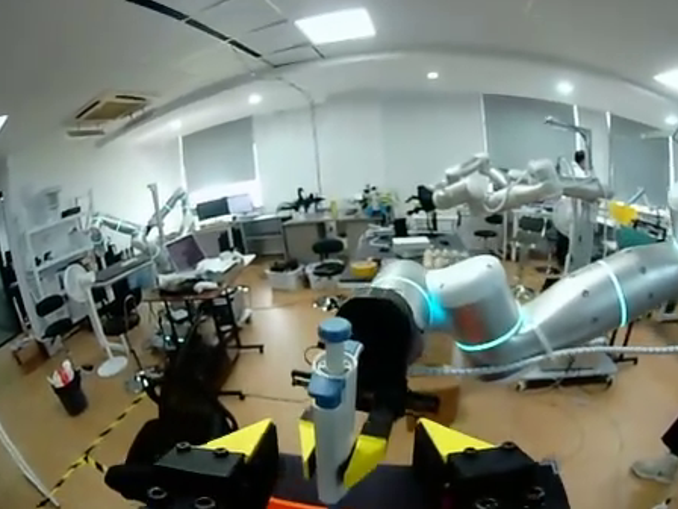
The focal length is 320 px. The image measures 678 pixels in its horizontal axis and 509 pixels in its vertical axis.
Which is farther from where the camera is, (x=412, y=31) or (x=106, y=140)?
(x=106, y=140)

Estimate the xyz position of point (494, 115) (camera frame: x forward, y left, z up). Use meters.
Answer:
(4.203, -2.321, 2.210)

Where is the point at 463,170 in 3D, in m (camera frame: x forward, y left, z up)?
(2.104, -0.868, 0.616)

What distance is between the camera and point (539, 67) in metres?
2.593

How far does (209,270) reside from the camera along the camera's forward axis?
1.806 metres

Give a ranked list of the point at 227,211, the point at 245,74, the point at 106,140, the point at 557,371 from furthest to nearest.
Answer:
the point at 227,211 → the point at 106,140 → the point at 245,74 → the point at 557,371

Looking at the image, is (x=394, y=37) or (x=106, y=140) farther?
(x=106, y=140)

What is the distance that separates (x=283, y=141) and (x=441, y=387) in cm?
460.9

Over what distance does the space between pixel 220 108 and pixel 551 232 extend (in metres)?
4.795

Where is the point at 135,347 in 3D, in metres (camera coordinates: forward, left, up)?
(2.522, 1.949, -0.810)

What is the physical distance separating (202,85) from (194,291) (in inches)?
114.85

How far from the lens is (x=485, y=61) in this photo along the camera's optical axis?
9.077 ft

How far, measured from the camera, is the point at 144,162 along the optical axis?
486.1cm

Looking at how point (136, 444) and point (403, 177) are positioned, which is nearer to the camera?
point (136, 444)

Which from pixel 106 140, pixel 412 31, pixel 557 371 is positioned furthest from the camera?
pixel 106 140

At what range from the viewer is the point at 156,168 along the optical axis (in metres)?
5.145

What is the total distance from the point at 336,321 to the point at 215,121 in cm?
572.5

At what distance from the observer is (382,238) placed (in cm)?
229.7

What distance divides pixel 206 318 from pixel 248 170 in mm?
3500

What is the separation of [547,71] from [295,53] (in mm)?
2756

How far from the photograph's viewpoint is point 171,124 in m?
4.426

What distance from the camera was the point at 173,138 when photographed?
5.525 metres

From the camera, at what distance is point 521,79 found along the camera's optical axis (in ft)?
10.402
